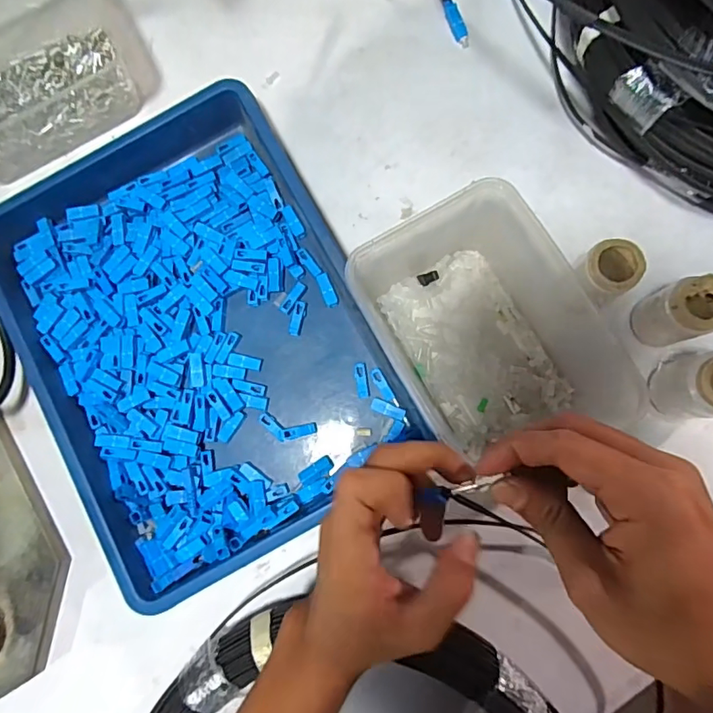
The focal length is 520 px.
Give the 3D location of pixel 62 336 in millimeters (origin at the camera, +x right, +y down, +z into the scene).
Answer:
(-217, -15, 380)

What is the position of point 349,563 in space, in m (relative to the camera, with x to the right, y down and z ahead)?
(-0.003, 0.097, 0.244)

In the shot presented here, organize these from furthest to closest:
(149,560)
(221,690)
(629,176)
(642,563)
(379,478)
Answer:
(629,176), (149,560), (221,690), (379,478), (642,563)

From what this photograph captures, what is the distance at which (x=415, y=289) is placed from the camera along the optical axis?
1.280 feet

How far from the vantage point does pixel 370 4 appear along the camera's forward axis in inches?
16.77

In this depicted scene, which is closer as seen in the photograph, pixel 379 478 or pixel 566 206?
pixel 379 478

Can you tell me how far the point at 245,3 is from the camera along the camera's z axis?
43.5 centimetres

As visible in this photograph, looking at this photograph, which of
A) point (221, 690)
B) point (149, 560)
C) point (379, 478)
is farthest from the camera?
point (149, 560)

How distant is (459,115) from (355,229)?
121 mm

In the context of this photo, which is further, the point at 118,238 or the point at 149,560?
the point at 118,238

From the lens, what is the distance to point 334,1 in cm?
42.9

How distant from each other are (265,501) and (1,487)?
0.196 m

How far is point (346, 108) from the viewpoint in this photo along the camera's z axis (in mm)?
418

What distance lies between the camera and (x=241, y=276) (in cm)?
38.7

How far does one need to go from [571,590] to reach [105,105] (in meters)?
0.463

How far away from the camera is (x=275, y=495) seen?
1.215 feet

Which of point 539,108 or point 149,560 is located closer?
point 149,560

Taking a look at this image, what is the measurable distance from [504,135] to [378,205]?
0.365ft

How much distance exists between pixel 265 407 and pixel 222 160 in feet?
0.649

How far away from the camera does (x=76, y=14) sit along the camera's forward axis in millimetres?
424

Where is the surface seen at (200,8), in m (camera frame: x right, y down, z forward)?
(-0.132, -0.294, 0.437)

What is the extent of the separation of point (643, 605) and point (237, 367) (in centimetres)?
28.3

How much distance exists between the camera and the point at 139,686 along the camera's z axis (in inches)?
14.32
